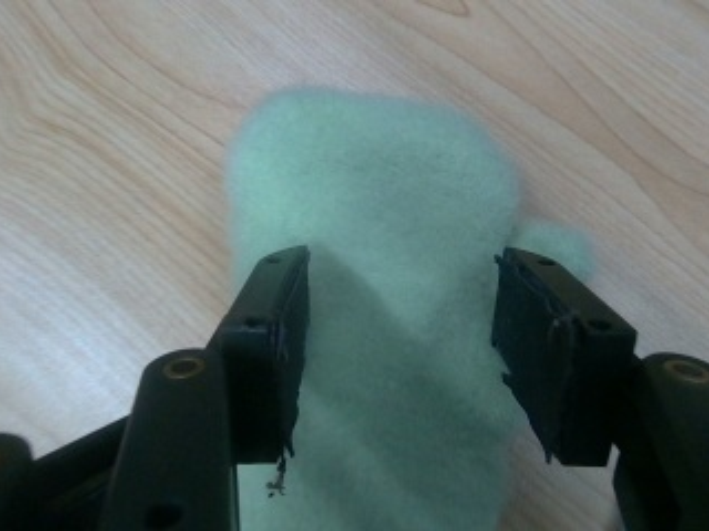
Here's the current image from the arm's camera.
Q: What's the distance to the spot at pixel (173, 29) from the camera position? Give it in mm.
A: Somewhere near 143 millimetres.
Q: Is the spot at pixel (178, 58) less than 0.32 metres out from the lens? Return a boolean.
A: True
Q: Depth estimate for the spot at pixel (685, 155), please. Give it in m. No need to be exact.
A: Depth: 0.14 metres.
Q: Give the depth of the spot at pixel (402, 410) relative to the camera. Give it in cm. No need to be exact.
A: Approximately 9 centimetres.
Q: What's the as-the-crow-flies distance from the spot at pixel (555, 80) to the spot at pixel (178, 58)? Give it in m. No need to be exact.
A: They're about 0.11 metres apart.
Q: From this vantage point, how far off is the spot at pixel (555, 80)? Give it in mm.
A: Its depth is about 140 millimetres.
